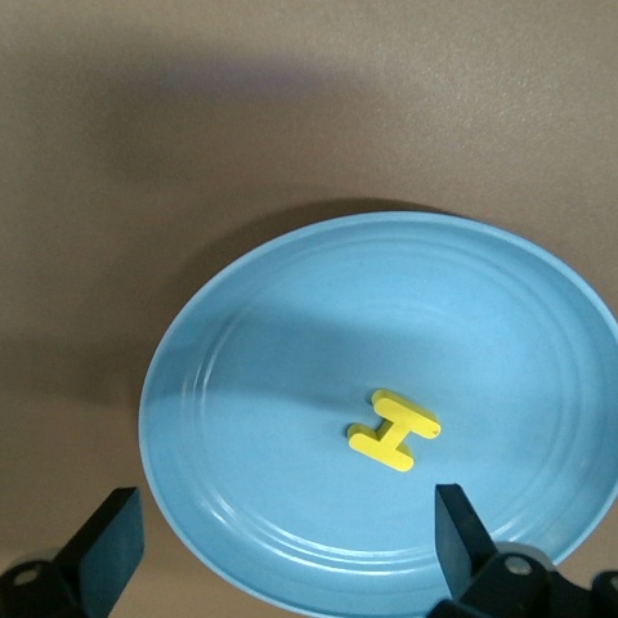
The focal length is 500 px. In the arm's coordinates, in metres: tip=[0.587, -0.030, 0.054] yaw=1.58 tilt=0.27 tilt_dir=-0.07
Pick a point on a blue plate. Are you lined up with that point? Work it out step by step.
Blue plate: pixel (295, 362)
Where the gripper would land: (297, 405)
Offset right in the image: about -0.001 m
Offset up in the image: about 0.021 m
Image right, in the arm's axes = (cos(yaw), sin(yaw)) = (cos(1.58), sin(1.58)) = (-0.009, 1.000)
Image up, in the arm's axes = (-sin(yaw), cos(yaw)) = (-1.000, -0.009)
Move = offset right * image right + offset up * image up = -0.001 * (-0.009, 1.000) + 0.021 * (-1.000, -0.009) = (-0.021, -0.001) m
Goal = tip + move = (0.587, -0.030) + (-0.021, -0.001) = (0.566, -0.031) m
Length of the move = sqrt((-0.021)^2 + (-0.001)^2) = 0.021 m
Lined up (within 0.02 m)? 0.021 >= 0.02, so no
